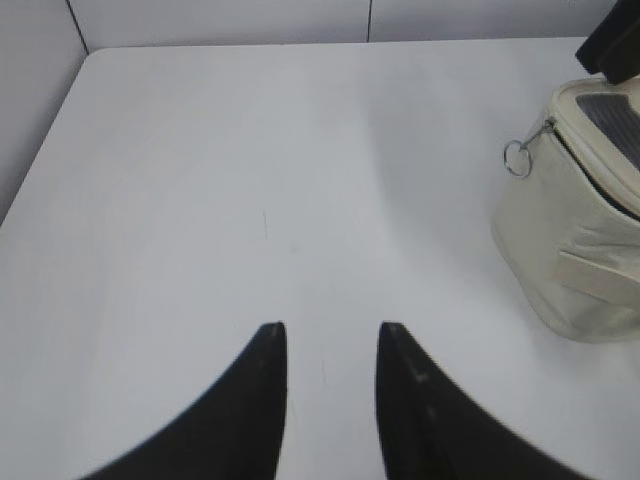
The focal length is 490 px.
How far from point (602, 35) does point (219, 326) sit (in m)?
0.332

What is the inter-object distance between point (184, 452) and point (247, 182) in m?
0.418

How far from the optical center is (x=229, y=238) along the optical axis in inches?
16.87

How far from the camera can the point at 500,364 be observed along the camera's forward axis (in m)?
0.364

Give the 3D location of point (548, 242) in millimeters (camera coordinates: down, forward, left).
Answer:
(12, 355, -162)

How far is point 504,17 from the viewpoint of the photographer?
2.298 feet

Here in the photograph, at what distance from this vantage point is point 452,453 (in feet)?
0.221

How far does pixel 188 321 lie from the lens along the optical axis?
373 millimetres

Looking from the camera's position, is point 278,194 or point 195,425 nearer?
point 195,425

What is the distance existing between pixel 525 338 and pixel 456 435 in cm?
34.0

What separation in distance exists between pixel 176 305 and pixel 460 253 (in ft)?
0.795

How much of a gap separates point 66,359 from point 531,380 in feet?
1.089

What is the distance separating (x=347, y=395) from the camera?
0.342 metres

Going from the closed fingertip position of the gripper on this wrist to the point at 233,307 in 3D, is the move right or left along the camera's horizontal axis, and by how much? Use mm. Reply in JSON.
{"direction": "left", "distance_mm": 72}

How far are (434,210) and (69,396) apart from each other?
0.331 m

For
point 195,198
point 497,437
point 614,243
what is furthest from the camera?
point 195,198

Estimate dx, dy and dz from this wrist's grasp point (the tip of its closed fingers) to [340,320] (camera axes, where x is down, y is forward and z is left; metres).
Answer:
(0.041, 0.260, -0.011)

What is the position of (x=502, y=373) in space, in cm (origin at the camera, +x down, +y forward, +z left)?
(10.7, 36.0, -13.1)

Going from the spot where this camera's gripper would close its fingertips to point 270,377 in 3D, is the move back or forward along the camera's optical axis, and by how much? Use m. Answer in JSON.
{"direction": "back", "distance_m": 0.028}

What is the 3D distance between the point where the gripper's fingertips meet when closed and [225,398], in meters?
0.042

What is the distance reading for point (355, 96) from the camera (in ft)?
1.901

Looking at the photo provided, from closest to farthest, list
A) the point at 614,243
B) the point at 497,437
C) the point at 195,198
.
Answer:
the point at 497,437
the point at 614,243
the point at 195,198

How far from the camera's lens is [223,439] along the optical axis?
71 mm

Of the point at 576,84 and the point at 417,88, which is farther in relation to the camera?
the point at 417,88

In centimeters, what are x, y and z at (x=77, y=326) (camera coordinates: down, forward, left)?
(7.4, 36.6, 18.2)

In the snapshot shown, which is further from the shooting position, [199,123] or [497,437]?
[199,123]

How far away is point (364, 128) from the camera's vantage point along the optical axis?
540 millimetres
